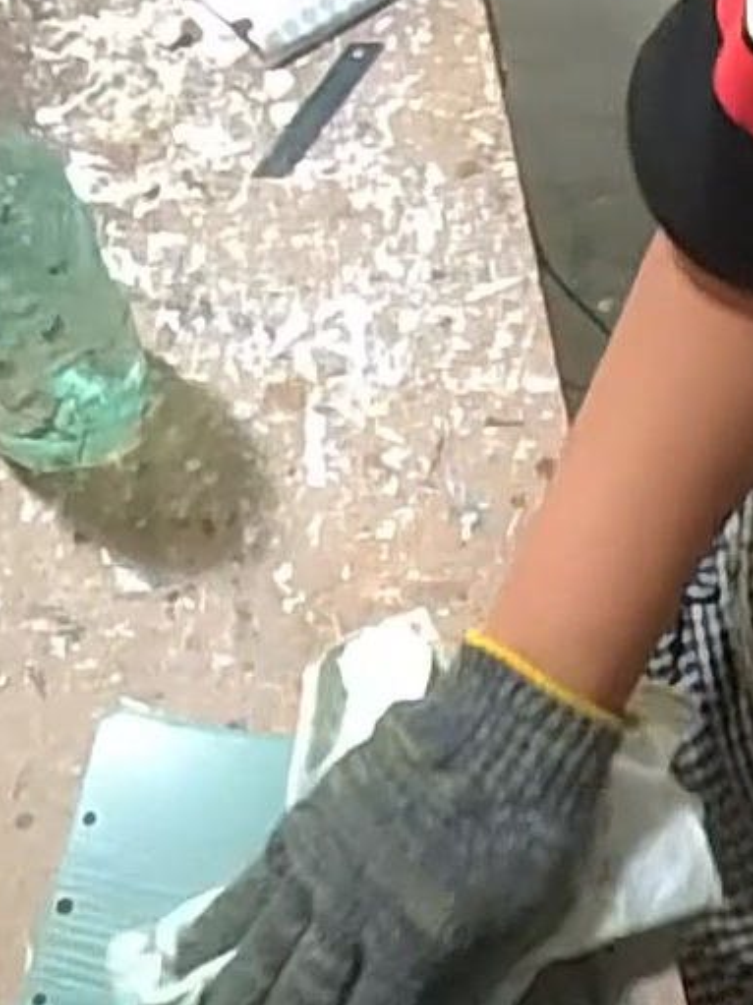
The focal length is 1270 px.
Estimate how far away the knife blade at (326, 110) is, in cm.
65.0
